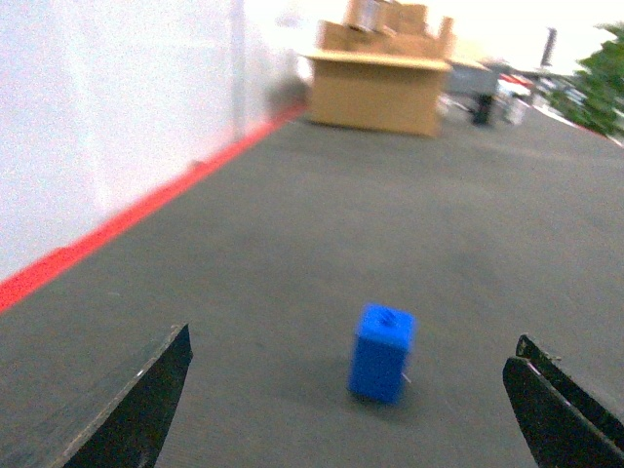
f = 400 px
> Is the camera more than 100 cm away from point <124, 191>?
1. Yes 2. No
2
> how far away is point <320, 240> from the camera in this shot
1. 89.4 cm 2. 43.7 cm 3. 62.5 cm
3
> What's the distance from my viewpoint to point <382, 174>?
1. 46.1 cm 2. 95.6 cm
2
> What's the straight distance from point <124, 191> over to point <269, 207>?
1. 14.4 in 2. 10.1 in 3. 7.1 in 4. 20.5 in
2
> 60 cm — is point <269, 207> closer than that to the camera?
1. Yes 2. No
2
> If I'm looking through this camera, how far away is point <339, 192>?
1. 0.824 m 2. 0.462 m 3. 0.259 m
1
